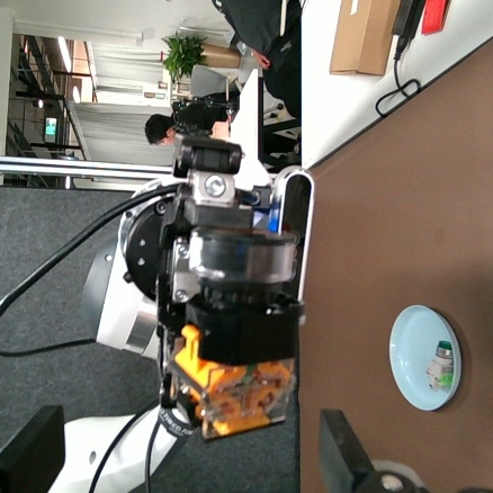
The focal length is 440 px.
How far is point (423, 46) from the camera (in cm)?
81.4
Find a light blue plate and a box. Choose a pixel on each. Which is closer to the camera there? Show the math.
Light blue plate: at (420, 326), depth ≈ 78.2 cm
Box: at (368, 11), depth ≈ 89.4 cm
Comparison: 78.2 < 89.4
Closer to the camera: light blue plate
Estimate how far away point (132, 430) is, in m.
0.478
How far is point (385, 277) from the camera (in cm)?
91.5
